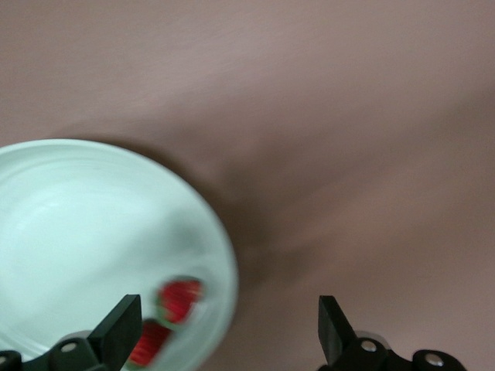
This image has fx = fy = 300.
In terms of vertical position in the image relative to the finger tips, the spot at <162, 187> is further up.
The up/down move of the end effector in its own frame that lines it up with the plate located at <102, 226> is 33 mm up.
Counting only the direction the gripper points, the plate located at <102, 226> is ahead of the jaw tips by 44 mm.
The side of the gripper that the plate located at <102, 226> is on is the left.
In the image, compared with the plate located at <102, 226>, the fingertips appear lower.
